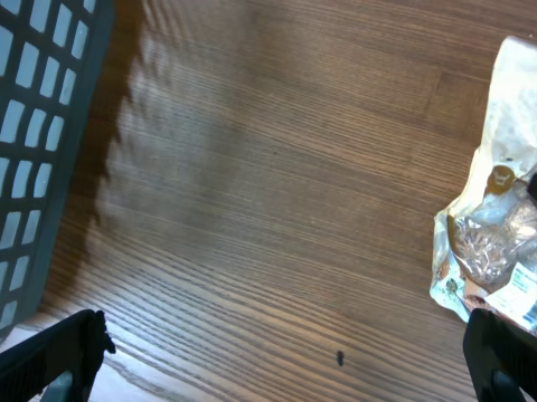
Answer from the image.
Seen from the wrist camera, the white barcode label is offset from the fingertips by 18.2 cm right.
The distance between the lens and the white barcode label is 27.9 cm.
